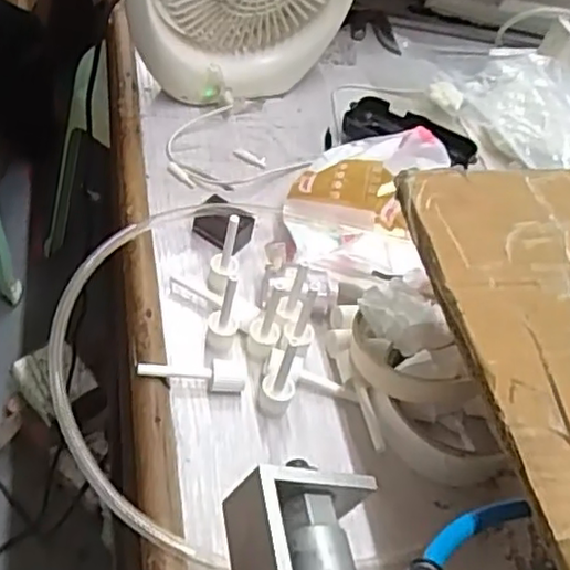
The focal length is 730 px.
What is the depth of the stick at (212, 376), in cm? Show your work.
Opposite edges: (136, 364), (245, 381)
Real size ≈ 6.7 cm
Apparent size = √((245 − 136)² + (381 − 364)²) = 110 px
Depth = focal length × real size / apparent size = 730 × 6.7 / 110 = 44.5 cm
